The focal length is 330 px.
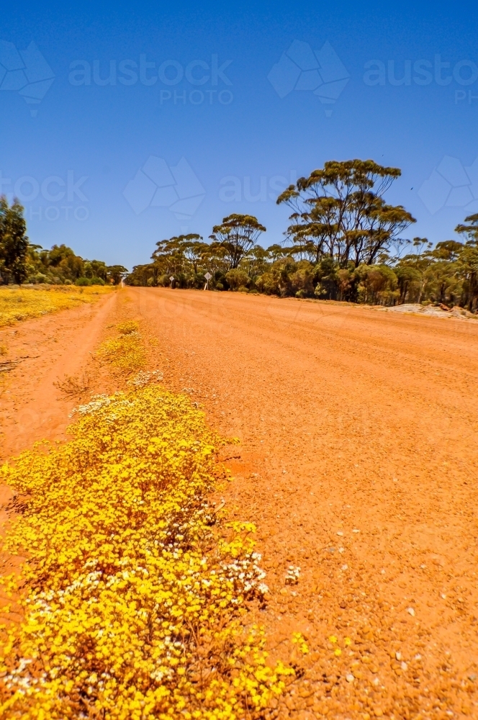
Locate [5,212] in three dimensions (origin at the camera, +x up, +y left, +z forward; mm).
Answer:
(19076, 30269, 43344)

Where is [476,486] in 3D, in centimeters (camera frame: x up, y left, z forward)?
(-166, -312, 440)

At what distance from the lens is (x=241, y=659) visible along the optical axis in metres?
2.68

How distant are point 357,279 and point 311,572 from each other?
3444cm

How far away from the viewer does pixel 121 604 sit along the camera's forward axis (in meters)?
2.94

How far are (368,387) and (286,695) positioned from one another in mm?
6336

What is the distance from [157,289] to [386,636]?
63.5 m

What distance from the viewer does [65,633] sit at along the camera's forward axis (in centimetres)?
266

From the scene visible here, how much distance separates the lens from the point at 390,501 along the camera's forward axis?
4.21m

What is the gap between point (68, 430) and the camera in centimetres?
614

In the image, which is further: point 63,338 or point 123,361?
point 63,338

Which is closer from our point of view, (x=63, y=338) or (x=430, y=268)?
(x=63, y=338)

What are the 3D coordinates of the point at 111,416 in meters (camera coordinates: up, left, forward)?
(-1.09, 2.46, 6.43)

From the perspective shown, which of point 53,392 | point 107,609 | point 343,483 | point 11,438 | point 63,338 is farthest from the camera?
point 63,338

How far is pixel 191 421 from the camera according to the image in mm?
6223

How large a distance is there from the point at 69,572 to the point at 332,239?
145 ft

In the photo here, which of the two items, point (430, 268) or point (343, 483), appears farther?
point (430, 268)

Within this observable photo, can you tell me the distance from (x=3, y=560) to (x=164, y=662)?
7.86 feet

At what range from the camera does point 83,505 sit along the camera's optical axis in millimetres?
4113

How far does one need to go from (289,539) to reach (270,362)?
662 centimetres

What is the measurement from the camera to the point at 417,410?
6.55 metres

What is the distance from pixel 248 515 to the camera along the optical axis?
4.16 metres

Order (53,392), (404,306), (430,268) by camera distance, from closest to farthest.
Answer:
(53,392)
(404,306)
(430,268)
